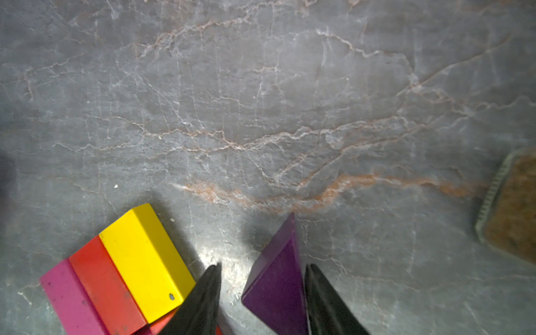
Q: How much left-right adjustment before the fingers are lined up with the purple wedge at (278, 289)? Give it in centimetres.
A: right: 0.7
